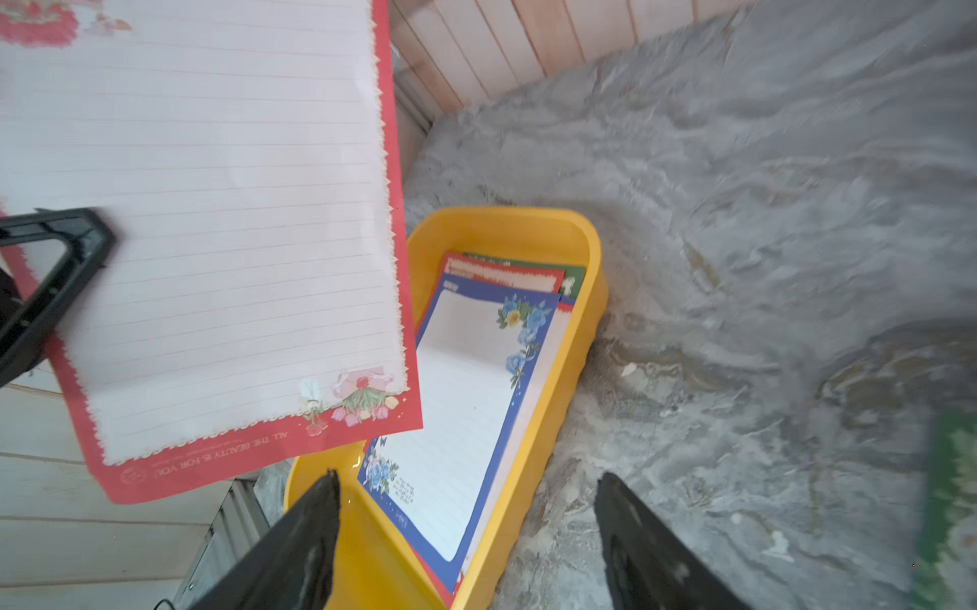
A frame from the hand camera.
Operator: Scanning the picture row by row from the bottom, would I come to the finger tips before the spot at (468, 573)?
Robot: No.
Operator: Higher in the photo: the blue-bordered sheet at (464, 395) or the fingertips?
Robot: In the photo, the blue-bordered sheet at (464, 395) appears higher than the fingertips.
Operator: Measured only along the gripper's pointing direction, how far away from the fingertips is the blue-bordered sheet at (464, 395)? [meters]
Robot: About 0.216 m, forward only.
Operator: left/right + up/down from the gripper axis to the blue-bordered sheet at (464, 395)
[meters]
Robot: It's 0.008 m to the left and 0.156 m down.
